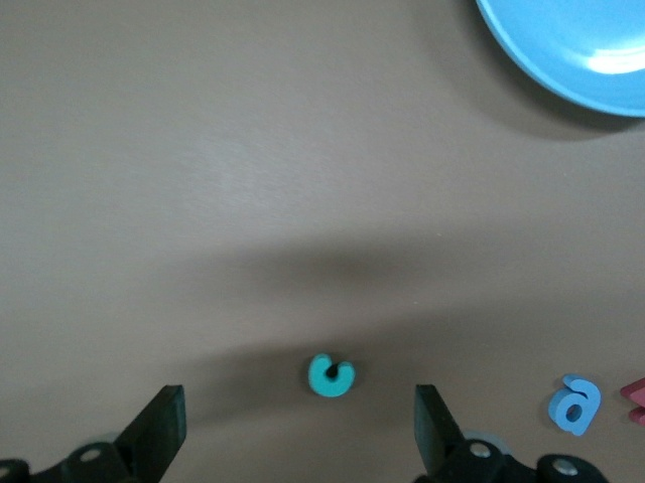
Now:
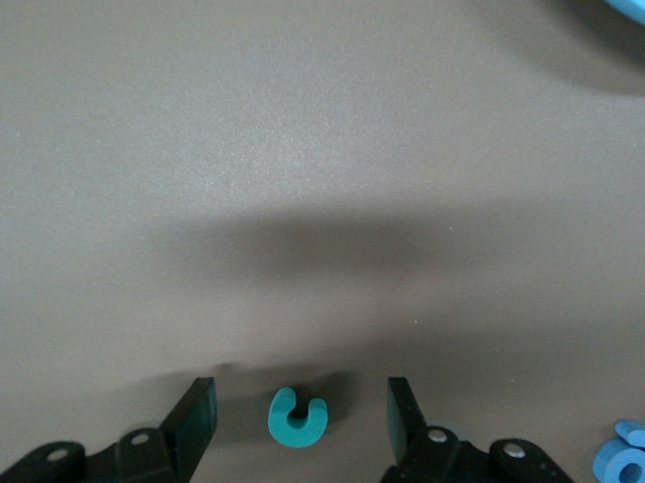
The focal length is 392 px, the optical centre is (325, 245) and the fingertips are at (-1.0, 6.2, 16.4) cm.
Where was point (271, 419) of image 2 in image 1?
[310, 375]
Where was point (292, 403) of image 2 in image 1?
[327, 364]
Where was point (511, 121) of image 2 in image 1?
[478, 158]
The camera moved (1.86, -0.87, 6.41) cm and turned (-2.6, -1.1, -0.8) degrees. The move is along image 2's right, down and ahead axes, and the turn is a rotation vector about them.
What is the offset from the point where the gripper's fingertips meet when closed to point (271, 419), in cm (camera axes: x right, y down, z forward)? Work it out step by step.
In image 1: (310, 375)
Lens distortion: small
With the camera's turn undone = (310, 375) rotated by (2.6, 1.1, 0.8) degrees = (316, 355)
Shift in y = 355 − 419 = -64 px
Pixels from centre = 355 − 245 = 110 px
Depth = (focal length × move down − pixels from centre × move ahead) ÷ shift = (392 × (-0.87) − 110 × 6.41) ÷ (-64) = (-341.04 − 705.1) ÷ (-64) = -1046.14 ÷ (-64) = 16.3 cm
Right of the camera = (x − centre x) × depth ÷ focal length = (271 − 325) × 16.3 ÷ 392 = -2.2 cm
Down from the camera = (y − centre y) × depth ÷ focal length = (419 − 245) × 16.3 ÷ 392 = 7.2 cm
From the fingertips = (right, down, depth) − fingertips = (-2.2, 7.2, 16.3) − (-1.0, 6.2, 16.4) = (-1.2, 1.0, -0.1) cm
Would the fingertips close on that exact spot? maybe
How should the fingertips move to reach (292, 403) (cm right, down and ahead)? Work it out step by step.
In image 1: (327, 364)
Lens distortion: small
With the camera's turn undone = (327, 364) rotated by (2.6, 1.1, 0.8) degrees = (333, 345)
Shift in y = 345 − 403 = -58 px
Pixels from centre = 345 − 245 = 100 px
Depth = (focal length × move down − pixels from centre × move ahead) ÷ shift = (392 × (-0.87) − 100 × 6.41) ÷ (-58) = (-341.04 − 641) ÷ (-58) = -982.04 ÷ (-58) = 16.9 cm
Right of the camera = (x − centre x) × depth ÷ focal length = (292 − 325) × 16.9 ÷ 392 = -1.4 cm
Down from the camera = (y − centre y) × depth ÷ focal length = (403 − 245) × 16.9 ÷ 392 = 6.8 cm
From the fingertips = (right, down, depth) − fingertips = (-1.4, 6.8, 16.9) − (-1.0, 6.2, 16.4) = (-0.4, 0.6, 0.5) cm
Would the fingertips close on that exact spot? yes
